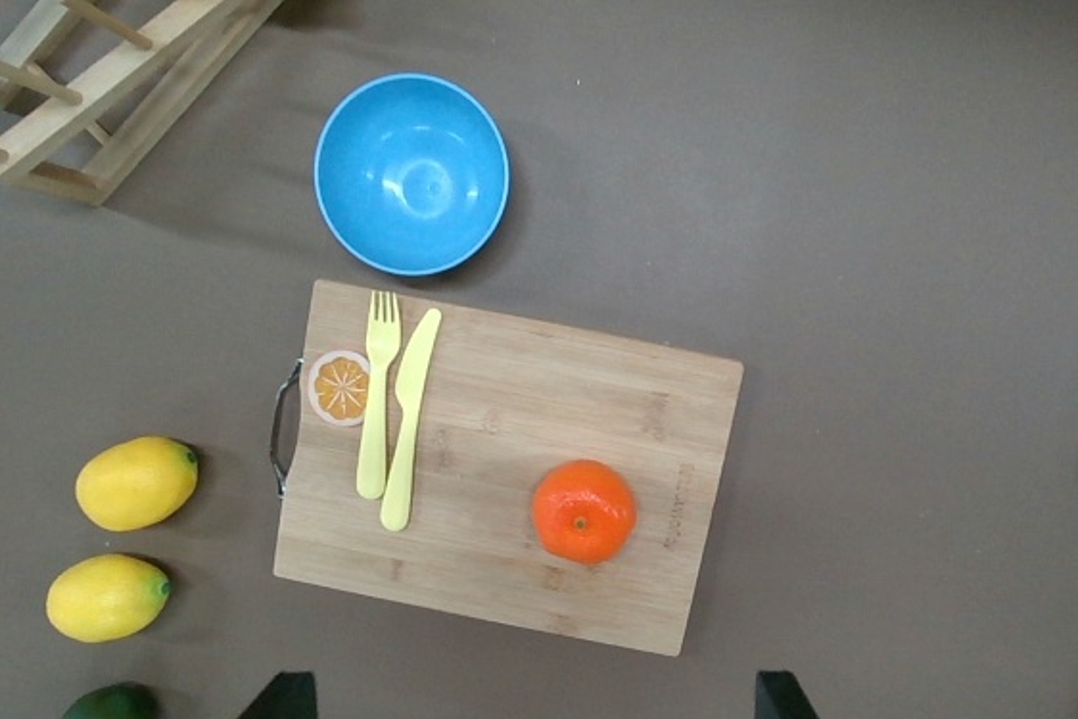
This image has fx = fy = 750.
bigger irl out of the orange at (585, 512) and the blue bowl at (411, 154): the blue bowl
From the orange at (585, 512), the spot where the blue bowl at (411, 154) is lies, in the camera's frame, 0.13 m left, 0.26 m up and 0.03 m forward.
